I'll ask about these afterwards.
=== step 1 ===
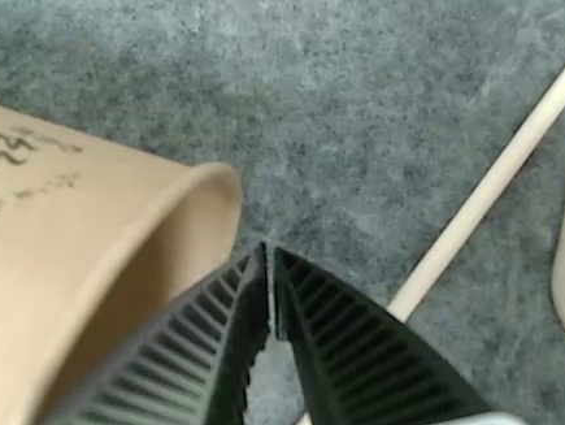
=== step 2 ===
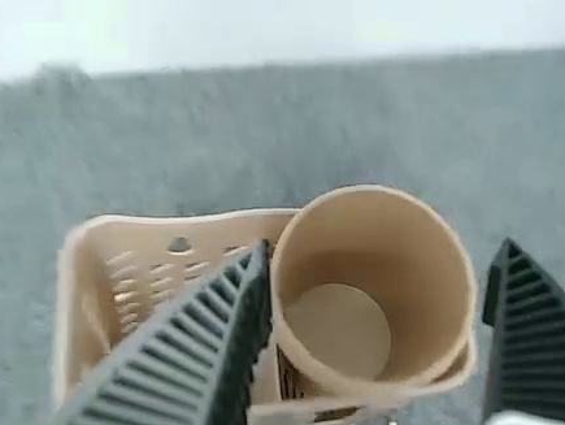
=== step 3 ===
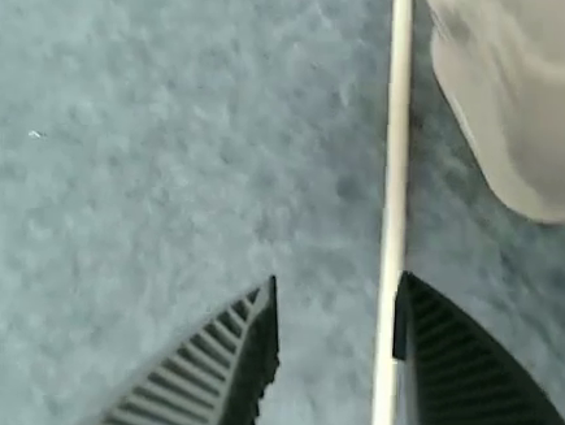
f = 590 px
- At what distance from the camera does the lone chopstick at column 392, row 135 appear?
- Approx. 18 cm.
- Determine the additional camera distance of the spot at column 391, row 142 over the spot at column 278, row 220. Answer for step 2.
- Approx. 21 cm.
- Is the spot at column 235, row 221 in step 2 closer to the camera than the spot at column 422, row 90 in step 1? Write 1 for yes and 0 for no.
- 0
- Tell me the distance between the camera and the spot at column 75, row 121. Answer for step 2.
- Approx. 43 cm.
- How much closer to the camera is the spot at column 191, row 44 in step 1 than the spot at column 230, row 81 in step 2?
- 33 cm.
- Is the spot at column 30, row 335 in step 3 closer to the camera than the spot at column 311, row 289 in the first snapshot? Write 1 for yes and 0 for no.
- 0
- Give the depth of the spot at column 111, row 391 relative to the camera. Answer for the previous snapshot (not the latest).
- Approx. 9 cm.
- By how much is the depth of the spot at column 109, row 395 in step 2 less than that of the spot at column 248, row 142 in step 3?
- 10 cm.
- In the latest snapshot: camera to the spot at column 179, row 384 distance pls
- Approx. 9 cm.
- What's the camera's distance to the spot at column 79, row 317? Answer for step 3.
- Approx. 22 cm.
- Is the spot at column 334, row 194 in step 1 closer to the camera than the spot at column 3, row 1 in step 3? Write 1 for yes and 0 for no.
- 1
